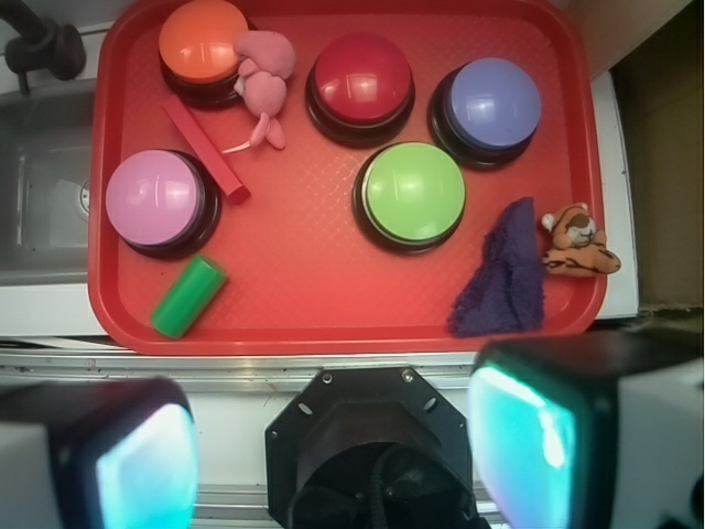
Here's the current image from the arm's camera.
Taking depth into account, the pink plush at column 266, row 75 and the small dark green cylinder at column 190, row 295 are 17.6 cm apart.
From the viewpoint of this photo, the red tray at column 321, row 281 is 29.2 cm away.
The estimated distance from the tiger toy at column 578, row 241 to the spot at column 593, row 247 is 1.4 cm.
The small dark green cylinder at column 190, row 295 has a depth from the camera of 26.6 cm.
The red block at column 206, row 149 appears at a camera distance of 26.7 cm.
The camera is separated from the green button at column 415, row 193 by 26.3 cm.
